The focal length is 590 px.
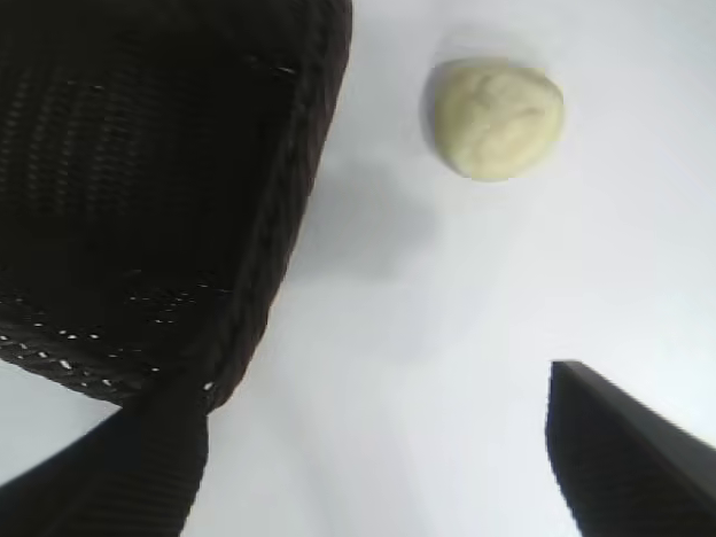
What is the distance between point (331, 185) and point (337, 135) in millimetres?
26

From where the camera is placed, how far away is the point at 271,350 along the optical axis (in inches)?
12.34

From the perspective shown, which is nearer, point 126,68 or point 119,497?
point 119,497

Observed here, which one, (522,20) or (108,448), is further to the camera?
(522,20)

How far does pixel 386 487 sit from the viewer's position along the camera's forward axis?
1.021 ft

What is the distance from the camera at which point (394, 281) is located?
1.004ft

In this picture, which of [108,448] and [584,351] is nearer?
[108,448]

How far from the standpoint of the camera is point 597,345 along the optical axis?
296mm

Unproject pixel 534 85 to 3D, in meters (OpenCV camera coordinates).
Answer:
(0.084, -0.087, 0.279)

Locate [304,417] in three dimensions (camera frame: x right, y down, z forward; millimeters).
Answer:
(-28, 79, 314)

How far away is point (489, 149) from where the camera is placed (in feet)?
0.909

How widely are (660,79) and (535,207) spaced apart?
3.38 inches

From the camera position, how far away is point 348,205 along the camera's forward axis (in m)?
0.307

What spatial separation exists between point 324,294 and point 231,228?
0.193 feet

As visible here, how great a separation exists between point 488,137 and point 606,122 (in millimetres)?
65

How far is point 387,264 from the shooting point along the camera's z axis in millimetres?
306

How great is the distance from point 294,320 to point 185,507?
202mm

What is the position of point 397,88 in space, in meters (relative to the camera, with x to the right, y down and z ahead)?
(0.021, -0.093, 0.304)

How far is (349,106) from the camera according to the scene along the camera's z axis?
307 millimetres

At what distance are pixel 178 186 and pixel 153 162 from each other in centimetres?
1.9

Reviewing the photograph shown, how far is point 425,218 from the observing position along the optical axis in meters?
0.302
